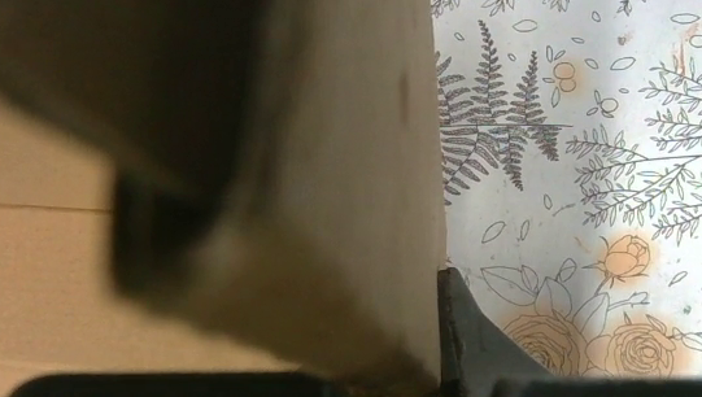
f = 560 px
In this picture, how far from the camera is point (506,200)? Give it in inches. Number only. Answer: 9.3
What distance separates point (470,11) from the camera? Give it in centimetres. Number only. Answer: 25.0
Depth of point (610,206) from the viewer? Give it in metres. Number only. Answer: 0.221
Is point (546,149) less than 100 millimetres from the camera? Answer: No
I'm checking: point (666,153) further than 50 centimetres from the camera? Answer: No
